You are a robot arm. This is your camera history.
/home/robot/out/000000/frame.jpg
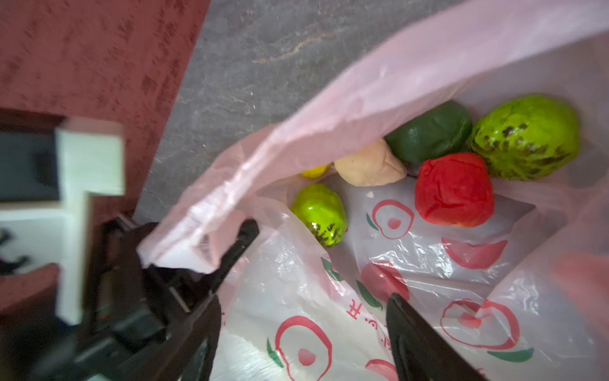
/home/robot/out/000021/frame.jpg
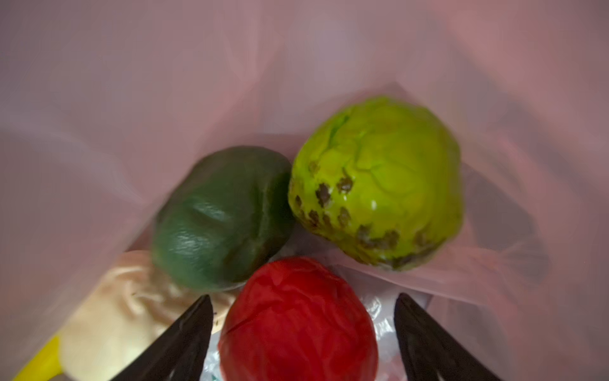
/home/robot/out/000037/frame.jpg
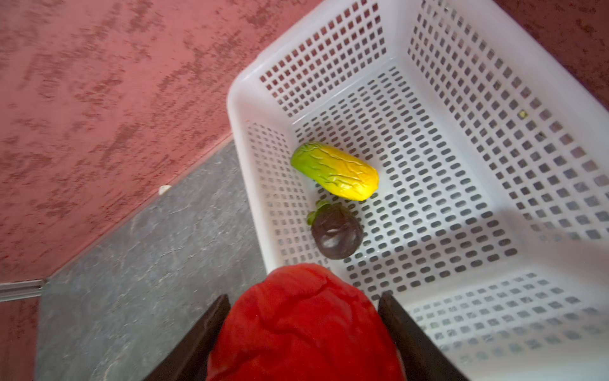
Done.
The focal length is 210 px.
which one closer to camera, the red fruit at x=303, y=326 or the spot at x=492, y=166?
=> The red fruit at x=303, y=326.
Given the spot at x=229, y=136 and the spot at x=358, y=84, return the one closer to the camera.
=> The spot at x=358, y=84.
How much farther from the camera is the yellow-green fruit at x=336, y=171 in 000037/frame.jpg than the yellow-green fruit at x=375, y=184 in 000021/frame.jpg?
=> 18.4 cm.
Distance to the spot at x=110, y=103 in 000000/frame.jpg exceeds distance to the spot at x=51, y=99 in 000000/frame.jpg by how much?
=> Roughly 7.3 cm.
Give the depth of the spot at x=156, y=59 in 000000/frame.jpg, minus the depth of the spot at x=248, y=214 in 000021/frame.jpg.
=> 42.9 cm.
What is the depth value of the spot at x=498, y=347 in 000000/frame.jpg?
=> Roughly 18.5 cm.
